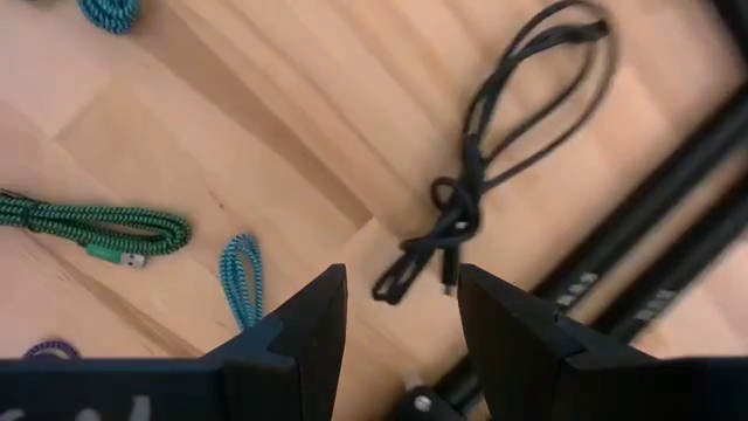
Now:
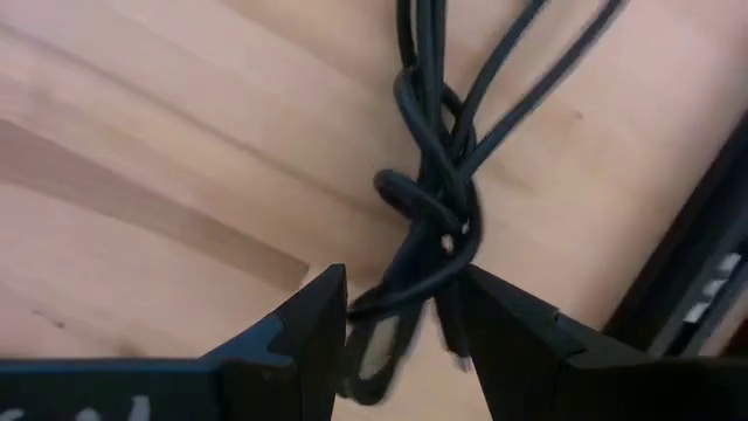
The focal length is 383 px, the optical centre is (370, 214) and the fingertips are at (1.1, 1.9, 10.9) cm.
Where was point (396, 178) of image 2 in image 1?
[441, 187]
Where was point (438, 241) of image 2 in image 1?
[455, 224]
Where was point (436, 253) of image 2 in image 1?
[456, 227]
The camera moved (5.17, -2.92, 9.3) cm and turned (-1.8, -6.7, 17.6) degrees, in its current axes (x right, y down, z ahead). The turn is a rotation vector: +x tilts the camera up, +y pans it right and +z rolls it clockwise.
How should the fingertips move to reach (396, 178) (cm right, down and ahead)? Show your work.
Same point in image 1: (441, 187)
Lens distortion: small
Corrected for the turn = (441, 187) rotated by (1.8, 6.7, -17.6) degrees = (474, 146)
Shift in x = 474 - 396 = 78 px
Pixels from centre = 474 - 370 = 104 px
Depth = (focal length × move right - pixels from centre × move ahead) / shift = (383 × 5.17 - 104 × 9.3) / 78 = (1980.11 - 967.2) / 78 = 1012.91 / 78 = 13.0 cm
Right of the camera = (x - centre x) × depth / focal length = (396 - 370) × 13.0 / 383 = 0.9 cm
Down from the camera = (y - centre y) × depth / focal length = (178 - 214) × 13.0 / 383 = -1.2 cm
Offset = (right, down, depth) - fingertips = (0.9, -1.2, 13.0) - (1.1, 1.9, 10.9) = (-0.2, -3.1, 2.1) cm
Between the fingers? no
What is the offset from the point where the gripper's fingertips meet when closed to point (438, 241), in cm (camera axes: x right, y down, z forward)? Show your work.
Same point in image 1: (455, 224)
Lens distortion: small
Corrected for the turn = (455, 224) rotated by (1.8, 6.7, -17.6) degrees = (500, 178)
Shift in y = 178 - 241 = -63 px
Pixels from centre = 178 - 214 = -36 px
Depth = (focal length × move down - pixels from centre × move ahead) / shift = (383 × (-2.92) - (-36) × 9.3) / (-63) = (-1118.36 - (-334.8)) / (-63) = -783.56 / (-63) = 12.4 cm
Right of the camera = (x - centre x) × depth / focal length = (438 - 370) × 12.4 / 383 = 2.2 cm
Down from the camera = (y - centre y) × depth / focal length = (241 - 214) × 12.4 / 383 = 0.9 cm
Offset = (right, down, depth) - fingertips = (2.2, 0.9, 12.4) - (1.1, 1.9, 10.9) = (1.1, -1.0, 1.5) cm
Between the fingers? no
